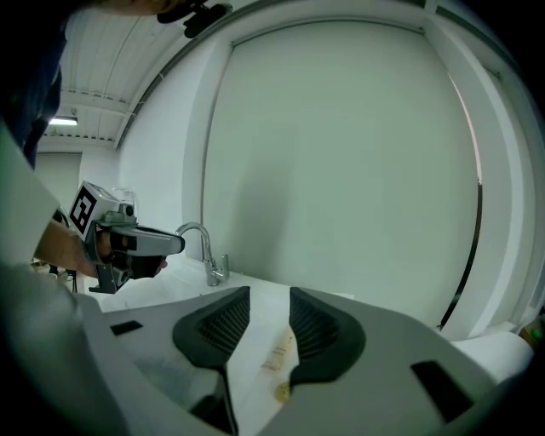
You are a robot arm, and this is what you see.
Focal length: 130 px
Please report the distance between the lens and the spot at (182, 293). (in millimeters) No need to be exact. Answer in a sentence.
The distance from the camera to the spot at (182, 293) is 426 millimeters.
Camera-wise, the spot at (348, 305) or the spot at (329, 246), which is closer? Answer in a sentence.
Of the spot at (348, 305) and the spot at (329, 246), the shallower in depth is the spot at (348, 305).
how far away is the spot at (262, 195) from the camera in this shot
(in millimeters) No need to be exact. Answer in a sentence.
The camera is separated from the spot at (262, 195) by 559 millimeters.
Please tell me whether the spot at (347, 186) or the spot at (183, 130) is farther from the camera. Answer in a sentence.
For the spot at (347, 186) versus the spot at (183, 130), the deeper object is the spot at (183, 130).
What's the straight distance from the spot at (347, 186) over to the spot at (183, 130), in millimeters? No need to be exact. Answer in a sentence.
The estimated distance from the spot at (183, 130) to the spot at (347, 186) is 831 millimeters.
